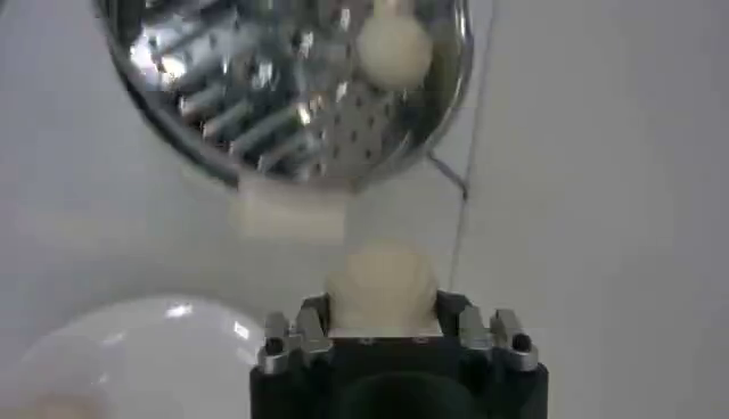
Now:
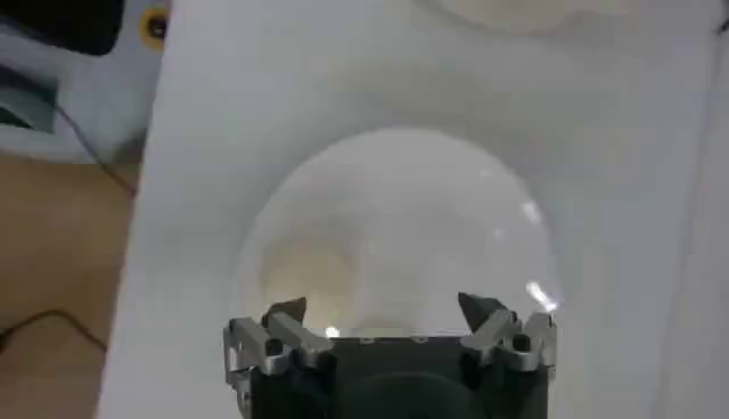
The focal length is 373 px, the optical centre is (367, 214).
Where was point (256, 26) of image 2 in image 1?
[24, 202]
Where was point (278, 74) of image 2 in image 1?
[43, 243]
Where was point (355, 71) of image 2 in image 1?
[125, 237]
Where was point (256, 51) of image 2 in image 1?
[21, 224]
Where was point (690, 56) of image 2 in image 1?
[440, 213]
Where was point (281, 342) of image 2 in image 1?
on the gripper
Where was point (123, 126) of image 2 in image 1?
out of view
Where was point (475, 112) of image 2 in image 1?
[241, 267]
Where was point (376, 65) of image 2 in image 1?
[146, 232]
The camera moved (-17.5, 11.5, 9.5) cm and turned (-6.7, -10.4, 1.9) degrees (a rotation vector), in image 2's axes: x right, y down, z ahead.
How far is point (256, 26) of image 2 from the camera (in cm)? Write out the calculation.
Same point in image 1: (24, 202)
Lens distortion: small
Corrected for the turn = (24, 202) rotated by (6.7, 10.4, -1.9) degrees = (129, 171)
Shift in y = 171 - 26 = 145 px
Pixels from centre = 171 - 214 = -43 px
Depth = (focal length * move down - pixels from centre * move ahead) / shift = (373 * 11.5 - (-43) * 9.5) / 145 = (4289.5 - (-408.5)) / 145 = 4698 / 145 = 32.4 cm
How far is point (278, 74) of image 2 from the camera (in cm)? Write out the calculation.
Same point in image 1: (43, 243)
Lens distortion: small
Corrected for the turn = (43, 243) rotated by (6.7, 10.4, -1.9) degrees = (148, 207)
Shift in y = 207 - 74 = 133 px
Pixels from centre = 207 - 214 = -7 px
Depth = (focal length * move down - pixels from centre * move ahead) / shift = (373 * 11.5 - (-7) * 9.5) / 133 = (4289.5 - (-66.5)) / 133 = 4356 / 133 = 32.8 cm
